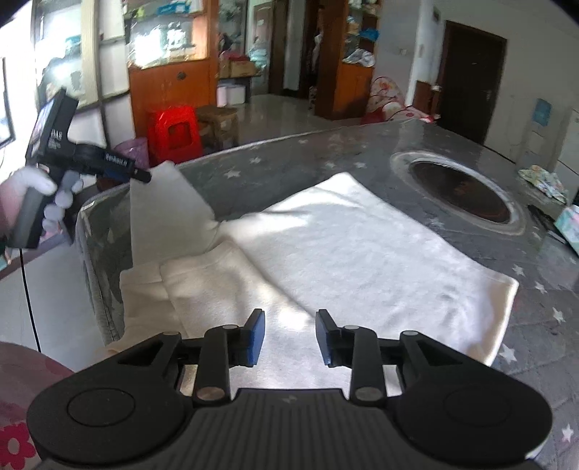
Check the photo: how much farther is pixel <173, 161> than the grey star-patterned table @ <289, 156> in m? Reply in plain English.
Looks like 1.21 m.

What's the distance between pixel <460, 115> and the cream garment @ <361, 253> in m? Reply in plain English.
That's roughly 4.59 m.

